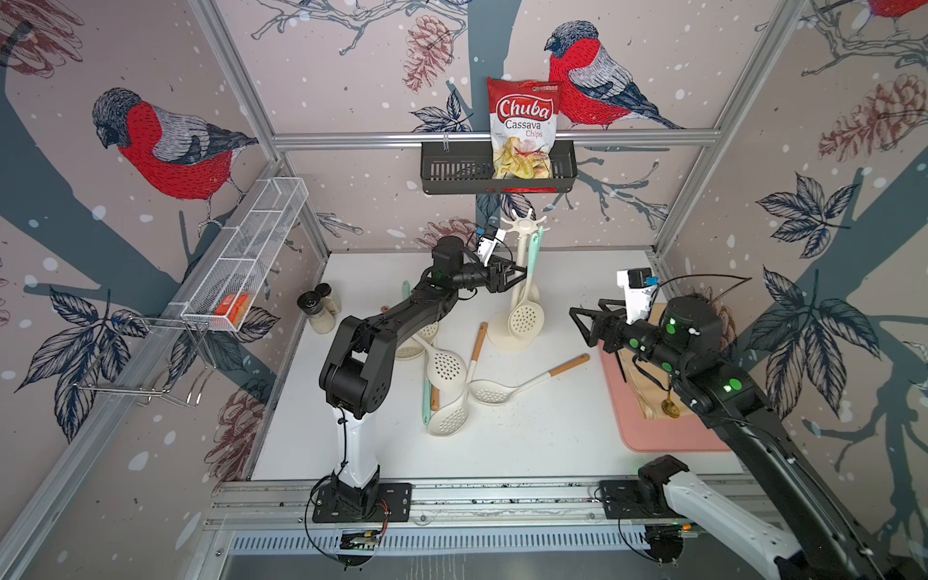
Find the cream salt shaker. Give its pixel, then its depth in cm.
(323, 288), 100.2 cm
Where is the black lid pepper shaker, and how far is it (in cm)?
(310, 302), 95.4 cm
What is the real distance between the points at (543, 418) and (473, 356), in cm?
23.6
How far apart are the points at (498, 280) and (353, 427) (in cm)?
40.1
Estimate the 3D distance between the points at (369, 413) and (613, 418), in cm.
61.6
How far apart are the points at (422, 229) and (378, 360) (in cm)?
76.5
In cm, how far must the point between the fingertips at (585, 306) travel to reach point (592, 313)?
8.4
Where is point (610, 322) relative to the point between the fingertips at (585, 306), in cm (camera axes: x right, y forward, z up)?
1.0, -10.1, -1.9
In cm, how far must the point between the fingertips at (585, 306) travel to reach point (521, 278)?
16.9
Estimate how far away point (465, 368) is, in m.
0.944
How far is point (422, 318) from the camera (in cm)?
65.5
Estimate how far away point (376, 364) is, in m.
0.521
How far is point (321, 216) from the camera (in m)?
1.177
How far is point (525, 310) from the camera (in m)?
0.882
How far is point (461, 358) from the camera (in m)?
0.962
